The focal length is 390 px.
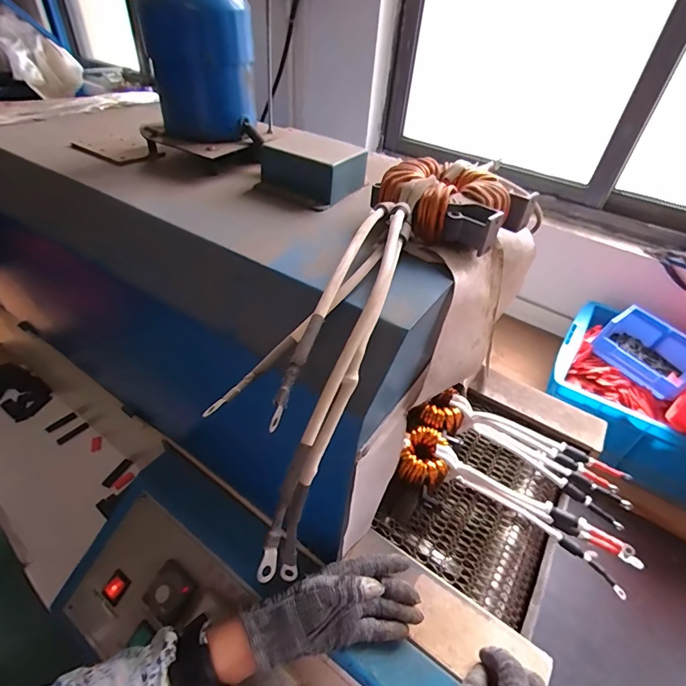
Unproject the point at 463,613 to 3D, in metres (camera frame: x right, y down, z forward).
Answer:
(0.129, 0.289, 0.421)

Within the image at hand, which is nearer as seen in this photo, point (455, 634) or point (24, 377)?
point (455, 634)

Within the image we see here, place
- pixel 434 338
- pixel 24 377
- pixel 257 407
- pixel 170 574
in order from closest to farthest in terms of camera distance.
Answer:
pixel 434 338 → pixel 170 574 → pixel 257 407 → pixel 24 377

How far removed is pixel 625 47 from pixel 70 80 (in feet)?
6.643

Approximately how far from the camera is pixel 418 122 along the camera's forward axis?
4.241 ft

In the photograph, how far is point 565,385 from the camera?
0.809m

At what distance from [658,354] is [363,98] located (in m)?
1.148

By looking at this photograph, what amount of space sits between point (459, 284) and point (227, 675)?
0.395 metres

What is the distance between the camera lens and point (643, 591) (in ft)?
2.131

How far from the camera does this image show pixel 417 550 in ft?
1.615

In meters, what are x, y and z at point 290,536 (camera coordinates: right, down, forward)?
(-0.034, 0.125, 0.256)

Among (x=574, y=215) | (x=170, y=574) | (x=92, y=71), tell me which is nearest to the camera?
(x=170, y=574)

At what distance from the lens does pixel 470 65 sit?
4.051 ft

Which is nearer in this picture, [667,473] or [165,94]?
[165,94]

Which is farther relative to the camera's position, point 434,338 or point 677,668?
point 677,668

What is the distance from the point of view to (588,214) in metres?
1.060

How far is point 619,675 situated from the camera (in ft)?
1.821

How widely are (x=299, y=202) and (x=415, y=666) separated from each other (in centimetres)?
48.3

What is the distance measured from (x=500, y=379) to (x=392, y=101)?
101.2 centimetres

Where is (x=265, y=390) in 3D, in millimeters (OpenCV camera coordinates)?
(-106, 66, 542)

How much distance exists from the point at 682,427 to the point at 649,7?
4.210 ft

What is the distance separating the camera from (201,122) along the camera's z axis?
0.491 m

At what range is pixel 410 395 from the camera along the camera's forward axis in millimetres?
354
